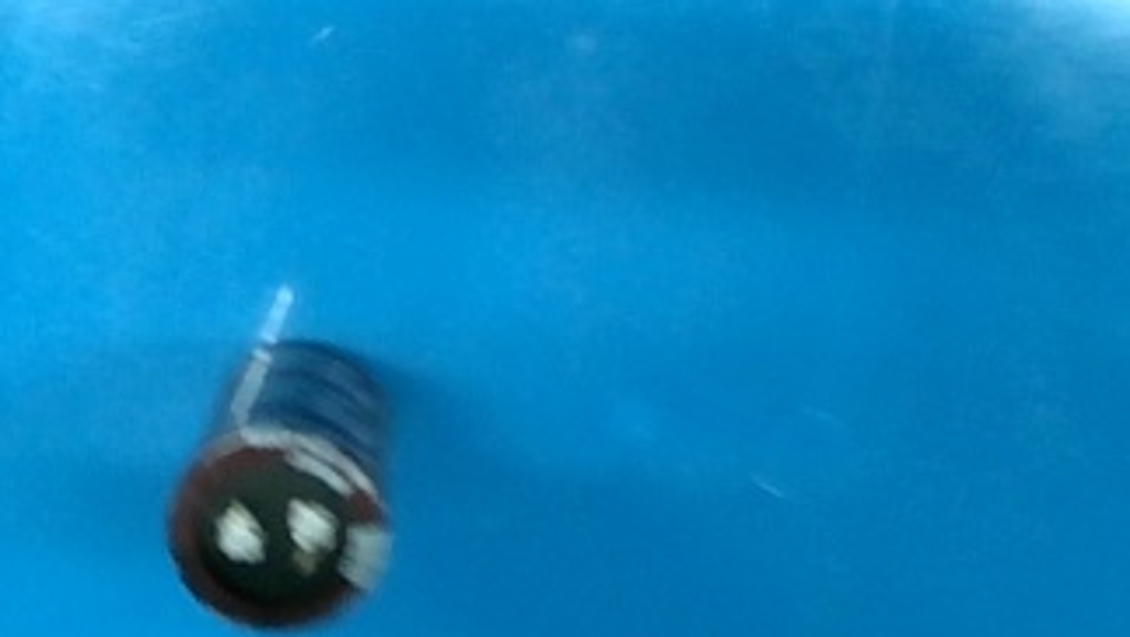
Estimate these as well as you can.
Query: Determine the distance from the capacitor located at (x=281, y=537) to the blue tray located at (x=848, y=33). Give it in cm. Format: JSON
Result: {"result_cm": 12.1}
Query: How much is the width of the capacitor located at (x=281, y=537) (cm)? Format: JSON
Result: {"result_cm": 2.8}
